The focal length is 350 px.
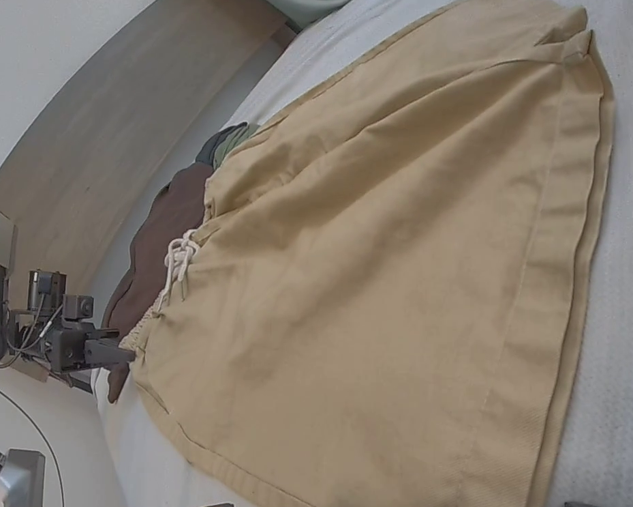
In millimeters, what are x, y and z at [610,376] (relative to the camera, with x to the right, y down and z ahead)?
(80, 31, 72)

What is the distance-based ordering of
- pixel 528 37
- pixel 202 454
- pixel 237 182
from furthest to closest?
pixel 237 182 → pixel 202 454 → pixel 528 37

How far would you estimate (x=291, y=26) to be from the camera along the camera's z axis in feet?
4.510

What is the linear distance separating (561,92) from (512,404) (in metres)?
0.151

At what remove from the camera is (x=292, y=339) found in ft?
0.650

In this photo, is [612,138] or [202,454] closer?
[612,138]

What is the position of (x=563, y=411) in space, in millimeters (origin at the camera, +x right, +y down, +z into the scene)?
(69, 42, 77)

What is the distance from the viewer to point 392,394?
12.7cm

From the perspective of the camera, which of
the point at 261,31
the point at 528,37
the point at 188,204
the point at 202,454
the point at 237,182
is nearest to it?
the point at 528,37

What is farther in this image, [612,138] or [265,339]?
[265,339]

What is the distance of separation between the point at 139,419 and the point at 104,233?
767 mm

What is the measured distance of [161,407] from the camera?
1.002 ft

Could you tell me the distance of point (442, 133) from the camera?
18.9cm

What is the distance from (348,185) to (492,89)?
0.342 ft

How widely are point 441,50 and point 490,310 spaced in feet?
0.795

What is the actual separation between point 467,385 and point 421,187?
0.348ft

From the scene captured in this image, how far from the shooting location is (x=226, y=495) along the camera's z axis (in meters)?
0.173

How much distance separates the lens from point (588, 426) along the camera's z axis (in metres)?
0.069

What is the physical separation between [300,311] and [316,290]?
0.016 meters

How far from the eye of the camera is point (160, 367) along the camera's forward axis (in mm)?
352

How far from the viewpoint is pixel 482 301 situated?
12.0 cm

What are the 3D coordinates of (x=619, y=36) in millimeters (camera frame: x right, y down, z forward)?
(158, -135, 144)

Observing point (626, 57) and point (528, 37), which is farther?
point (528, 37)
